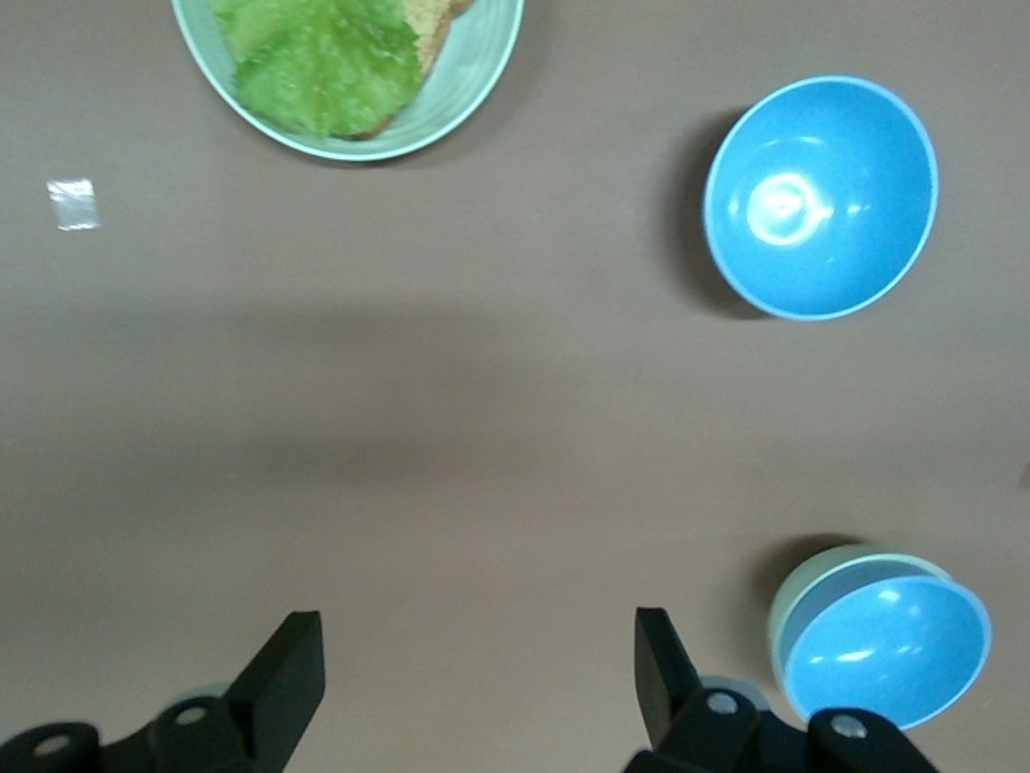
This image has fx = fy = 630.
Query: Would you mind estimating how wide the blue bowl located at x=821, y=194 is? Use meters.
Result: 0.130 meters.
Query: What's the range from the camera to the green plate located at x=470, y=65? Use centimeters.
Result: 37.2 centimeters.
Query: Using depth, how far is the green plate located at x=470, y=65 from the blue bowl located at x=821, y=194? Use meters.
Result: 0.233 meters.
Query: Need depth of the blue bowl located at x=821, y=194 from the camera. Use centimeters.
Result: 39.3 centimeters.
